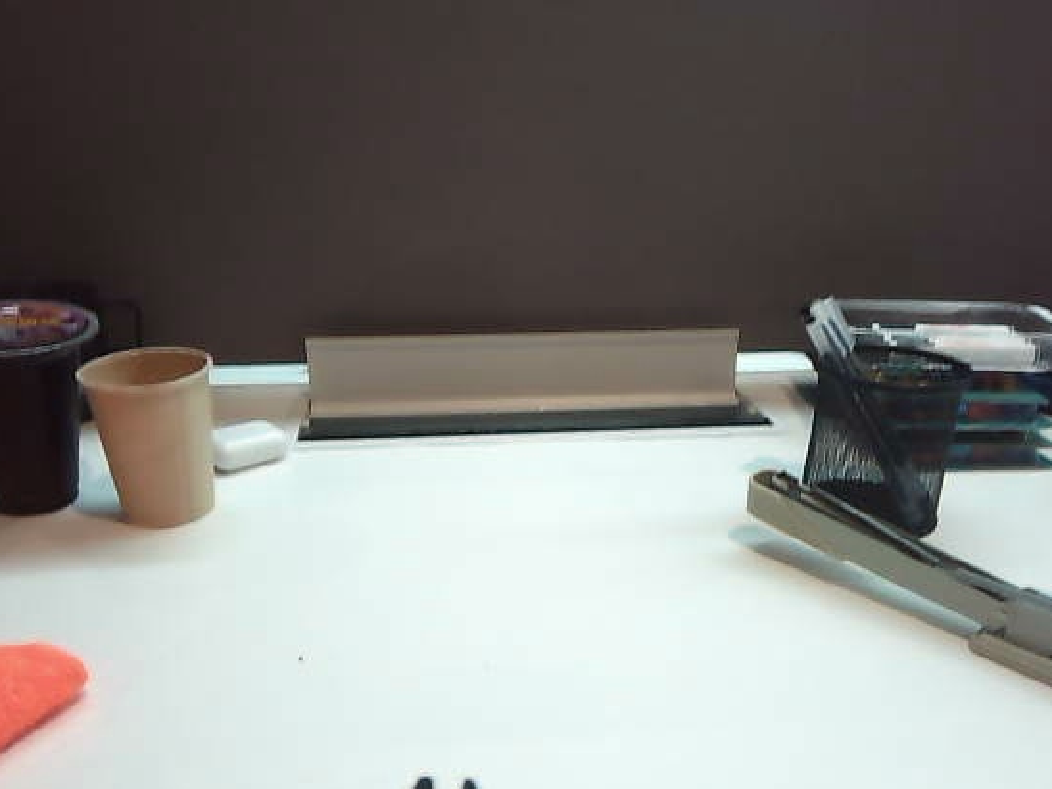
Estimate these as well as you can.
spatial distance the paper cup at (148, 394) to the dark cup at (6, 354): 7.6 centimetres.
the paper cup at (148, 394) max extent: 10.8 centimetres.
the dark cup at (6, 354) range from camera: 47.1 centimetres.
